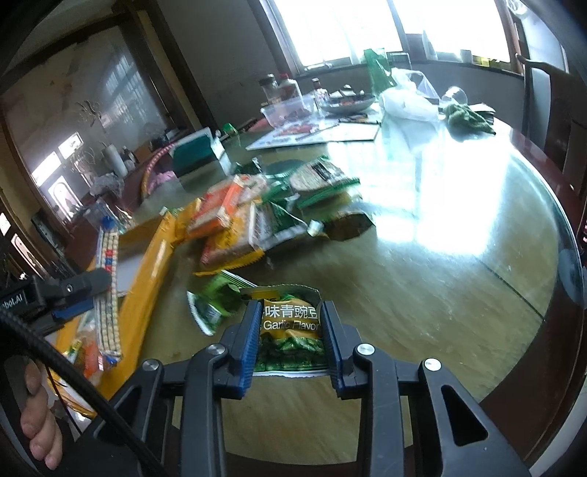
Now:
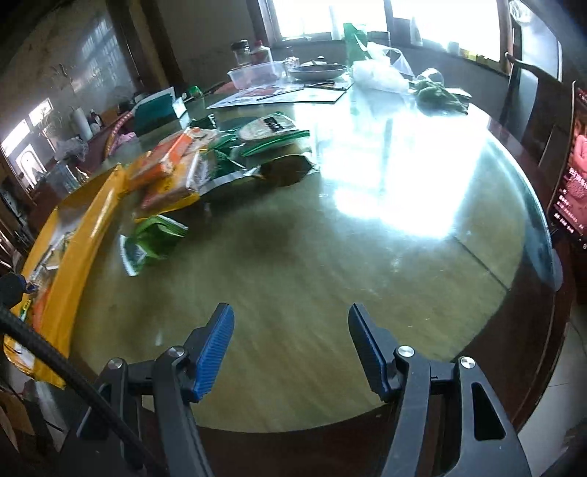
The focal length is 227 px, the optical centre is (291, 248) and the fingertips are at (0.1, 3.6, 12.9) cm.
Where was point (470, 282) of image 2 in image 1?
[510, 315]
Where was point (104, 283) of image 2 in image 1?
[165, 331]
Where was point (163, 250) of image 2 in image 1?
[233, 307]
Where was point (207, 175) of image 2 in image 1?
[267, 230]
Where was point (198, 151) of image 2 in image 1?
[252, 203]
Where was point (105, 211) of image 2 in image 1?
[159, 262]
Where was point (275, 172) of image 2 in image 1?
[337, 230]
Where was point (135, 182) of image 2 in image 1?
[191, 234]
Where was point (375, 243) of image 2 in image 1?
[426, 288]
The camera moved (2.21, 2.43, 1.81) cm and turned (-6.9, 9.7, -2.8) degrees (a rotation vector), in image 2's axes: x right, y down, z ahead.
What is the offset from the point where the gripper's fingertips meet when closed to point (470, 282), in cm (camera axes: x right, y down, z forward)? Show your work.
Match in image 1: (510, 315)
Lens distortion: too large to triangulate
Estimated depth ≈ 14.1 cm
Right of the camera ≈ 14.7 cm
Down from the camera ≈ 2.8 cm
Offset = (right, down, depth) − fingertips = (14.7, 2.8, 14.1) − (0.1, 3.6, 12.9) = (14.6, -0.8, 1.2) cm
Between the fingers? no
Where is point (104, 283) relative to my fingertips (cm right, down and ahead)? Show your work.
Match in image 1: (165, 331)
Lens distortion: too large to triangulate
Estimated depth ≈ 20.9 cm
Right of the camera ≈ -23.4 cm
Down from the camera ≈ 4.4 cm
Offset = (right, down, depth) − fingertips = (-23.4, 4.4, 20.9) − (0.1, 3.6, 12.9) = (-23.5, 0.8, 8.0) cm
Between the fingers? no
